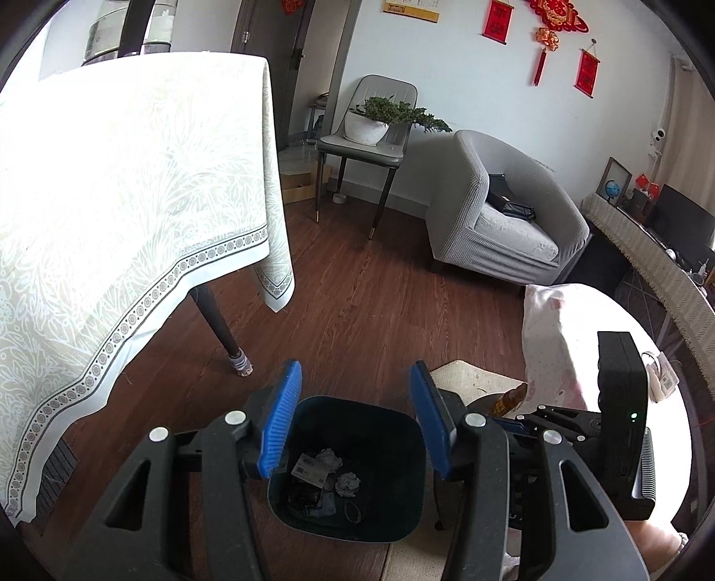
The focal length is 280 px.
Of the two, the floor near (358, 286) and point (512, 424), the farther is the floor near (358, 286).
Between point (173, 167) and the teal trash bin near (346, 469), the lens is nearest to point (173, 167).
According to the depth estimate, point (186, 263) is 11.4 in from the camera.
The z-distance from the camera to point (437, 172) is 59.1 in.
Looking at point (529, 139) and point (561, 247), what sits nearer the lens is point (561, 247).
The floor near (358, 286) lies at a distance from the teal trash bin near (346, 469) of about 27.6 in.
